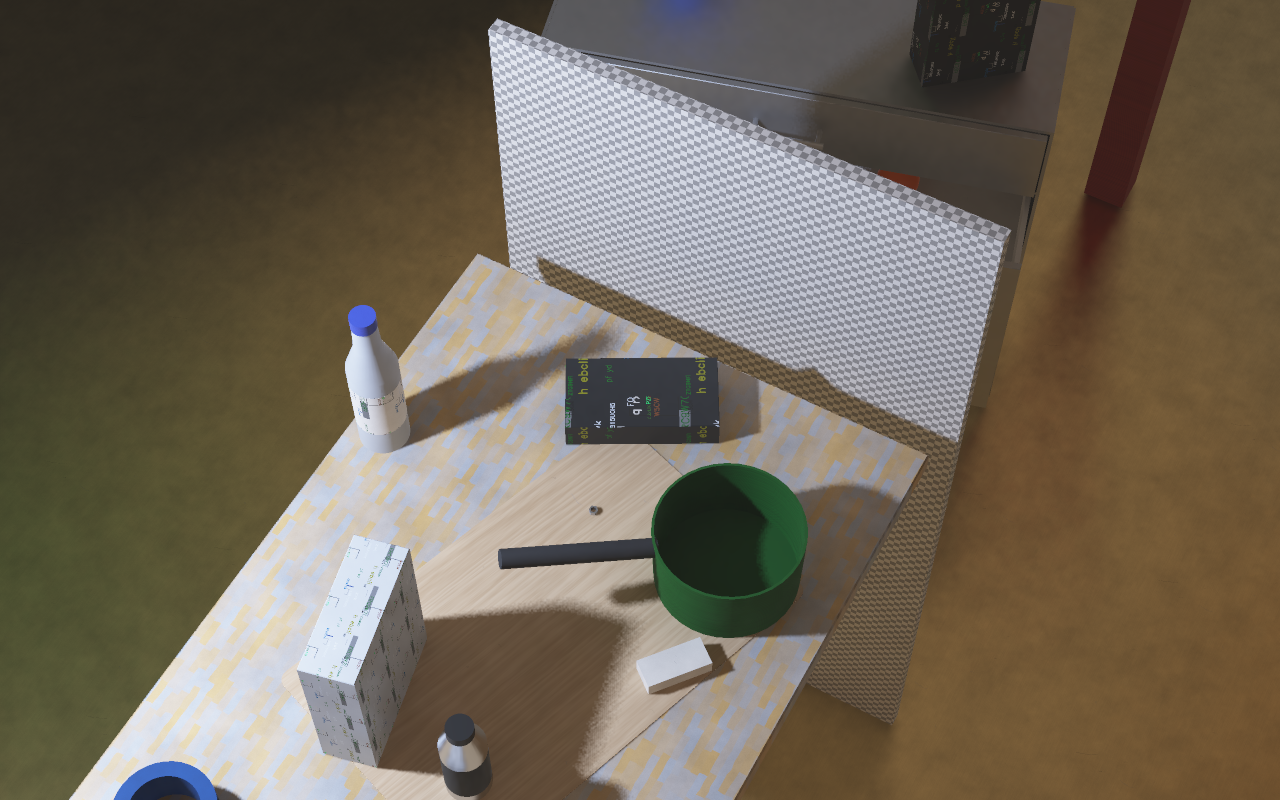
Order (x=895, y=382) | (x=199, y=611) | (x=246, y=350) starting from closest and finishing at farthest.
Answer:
(x=895, y=382) < (x=199, y=611) < (x=246, y=350)

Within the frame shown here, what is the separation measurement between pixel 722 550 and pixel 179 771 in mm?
637

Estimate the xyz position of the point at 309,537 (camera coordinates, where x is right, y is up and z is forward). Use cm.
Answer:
(-37.5, -15.6, 235.2)

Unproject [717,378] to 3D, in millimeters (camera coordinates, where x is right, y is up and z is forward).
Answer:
(91, 25, 2423)

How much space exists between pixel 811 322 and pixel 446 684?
0.62 metres

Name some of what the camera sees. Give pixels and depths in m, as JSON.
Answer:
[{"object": "box", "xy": [363, 651], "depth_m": 2.048}]

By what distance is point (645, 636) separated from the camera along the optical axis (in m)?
2.28

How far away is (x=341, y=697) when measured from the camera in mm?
2063

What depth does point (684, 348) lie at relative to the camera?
2.49 metres

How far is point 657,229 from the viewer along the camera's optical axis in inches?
97.92

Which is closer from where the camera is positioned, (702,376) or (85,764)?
(702,376)

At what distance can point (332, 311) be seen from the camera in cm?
362.6

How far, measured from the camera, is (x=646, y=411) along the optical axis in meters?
2.40

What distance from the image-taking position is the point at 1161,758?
3.16 m

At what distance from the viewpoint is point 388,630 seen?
210.6cm

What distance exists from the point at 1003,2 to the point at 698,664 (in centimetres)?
114.9

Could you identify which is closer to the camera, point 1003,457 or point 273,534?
point 273,534

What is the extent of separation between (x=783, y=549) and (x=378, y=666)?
49.7 centimetres
